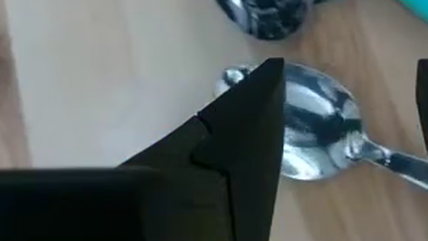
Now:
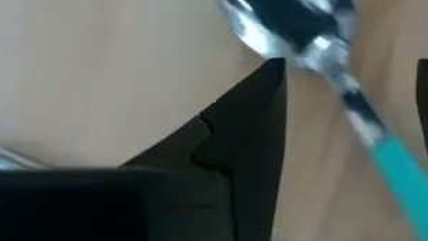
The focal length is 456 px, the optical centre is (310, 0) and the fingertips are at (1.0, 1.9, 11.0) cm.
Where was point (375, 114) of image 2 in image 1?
[417, 162]
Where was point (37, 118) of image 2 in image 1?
out of view
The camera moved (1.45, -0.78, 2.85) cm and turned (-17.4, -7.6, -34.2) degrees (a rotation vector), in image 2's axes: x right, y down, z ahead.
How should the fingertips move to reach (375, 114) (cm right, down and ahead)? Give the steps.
Match in image 1: (417, 162)
Lens distortion: small
Without the rotation = (417, 162) rotated by (17.4, 7.6, 34.2) degrees = (402, 74)
Disparity in y = 74 - 114 = -40 px
Pixels from centre = 74 - 0 = 74 px
Depth = (focal length * move down - pixels from centre * move ahead) / disparity = (456 * (-0.78) - 74 * 2.85) / (-40) = (-355.68 - 210.9) / (-40) = -566.58 / (-40) = 14.2 cm
Right of the camera = (x - centre x) * depth / focal length = (375 - 310) * 14.2 / 456 = 2.0 cm
Down from the camera = (y - centre y) * depth / focal length = (114 - 0) * 14.2 / 456 = 3.5 cm
From the fingertips = (right, down, depth) - fingertips = (2.0, 3.5, 14.2) - (1.0, 1.9, 11.0) = (1.0, 1.6, 3.2) cm
Between the fingers? no
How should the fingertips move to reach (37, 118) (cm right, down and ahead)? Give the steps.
Match in image 1: out of view, so can't triangulate
Depth: about 15.4 cm
Right of the camera = (x - centre x) * depth / focal length = (37 - 310) * 15.4 / 456 = -9.2 cm
Down from the camera = (y - centre y) * depth / focal length = (118 - 0) * 15.4 / 456 = 4.0 cm
From the fingertips = (right, down, depth) - fingertips = (-9.2, 4.0, 15.4) - (1.0, 1.9, 11.0) = (-10.2, 2.1, 4.4) cm
Between the fingers? no
